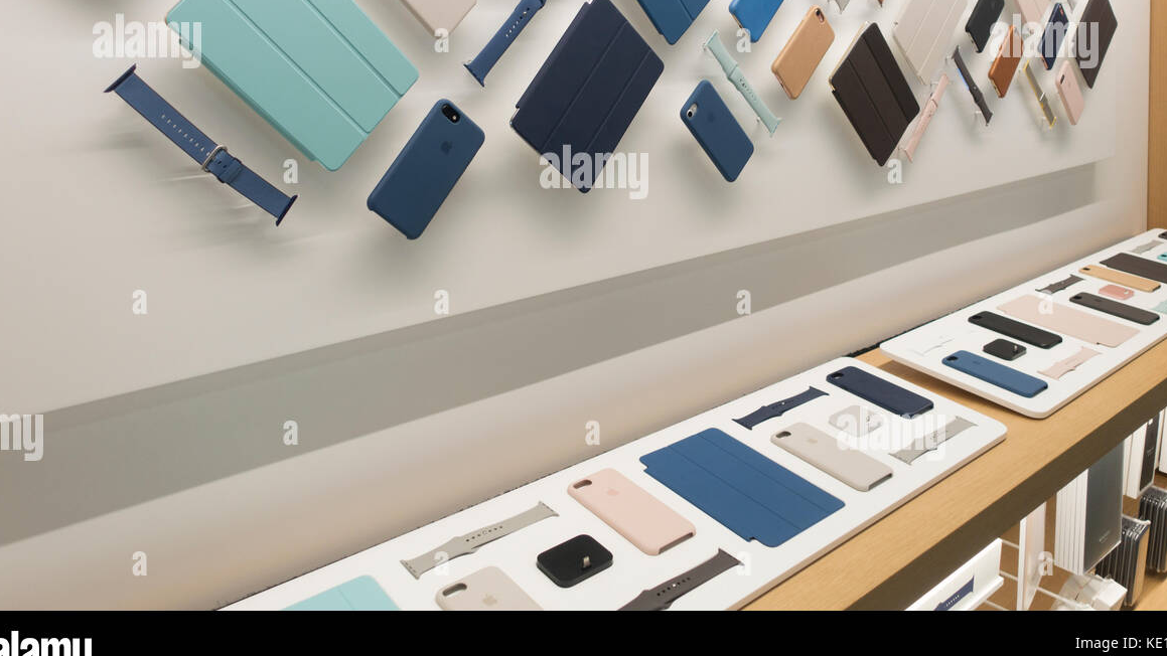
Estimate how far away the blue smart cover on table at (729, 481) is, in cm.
108.3
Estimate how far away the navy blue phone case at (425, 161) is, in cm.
96.6
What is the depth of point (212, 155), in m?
0.827
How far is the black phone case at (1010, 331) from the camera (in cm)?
157.7
